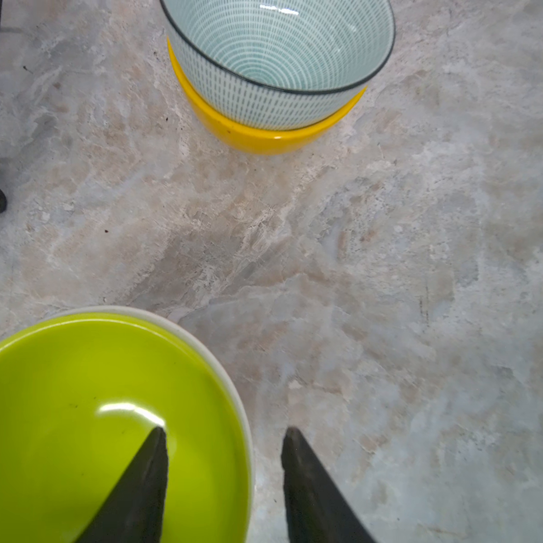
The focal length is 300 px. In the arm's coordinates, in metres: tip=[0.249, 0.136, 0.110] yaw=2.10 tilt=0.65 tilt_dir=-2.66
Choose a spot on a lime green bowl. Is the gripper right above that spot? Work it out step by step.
Lime green bowl: at (34, 431)
Going straight down, the gripper lands at: (228, 425)
Offset right in the image ≈ -0.083 m
Offset up in the image ≈ -0.008 m
Image right, in the arm's axes = (cos(yaw), sin(yaw)) = (cos(2.10), sin(2.10)) = (-0.505, 0.863)
Image up, in the arm's axes = (-sin(yaw), cos(yaw)) = (-0.863, -0.505)
Move = offset right · image right + offset up · image up = -0.083 · (-0.505, 0.863) + (-0.008) · (-0.863, -0.505) = (0.049, -0.068) m
New position = tip + move = (0.249, 0.136) + (0.049, -0.068) = (0.298, 0.068) m
Length of the move = √(0.049² + (-0.068)²) = 0.084 m
Lined up (within 0.02 m)? 0.084 ≥ 0.02, so no
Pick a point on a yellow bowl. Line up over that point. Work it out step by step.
Yellow bowl: at (252, 140)
Going straight down, the gripper lands at: (228, 425)
Offset right in the image ≈ 0.011 m
Offset up in the image ≈ 0.127 m
Image right, in the arm's axes = (cos(yaw), sin(yaw)) = (cos(2.10), sin(2.10)) = (-0.505, 0.863)
Image up, in the arm's axes = (-sin(yaw), cos(yaw)) = (-0.863, -0.505)
Move = offset right · image right + offset up · image up = 0.011 · (-0.505, 0.863) + 0.127 · (-0.863, -0.505) = (-0.115, -0.055) m
New position = tip + move = (0.249, 0.136) + (-0.115, -0.055) = (0.134, 0.081) m
Length of the move = √((-0.115)² + (-0.055)²) = 0.127 m
Lined up before the move (within 0.02 m)? 0.127 ≥ 0.02, so no
